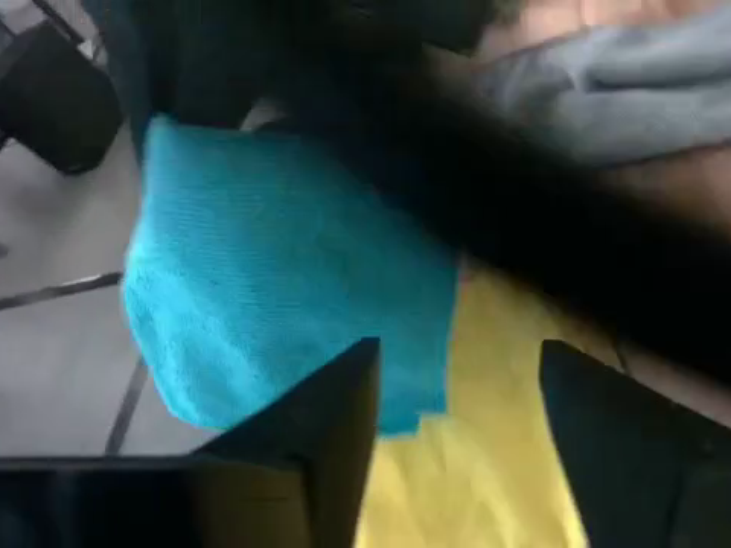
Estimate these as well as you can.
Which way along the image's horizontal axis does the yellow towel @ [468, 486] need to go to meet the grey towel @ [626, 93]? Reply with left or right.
right
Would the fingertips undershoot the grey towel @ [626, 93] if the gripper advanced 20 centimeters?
yep
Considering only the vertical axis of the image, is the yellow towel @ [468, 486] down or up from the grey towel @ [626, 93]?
down
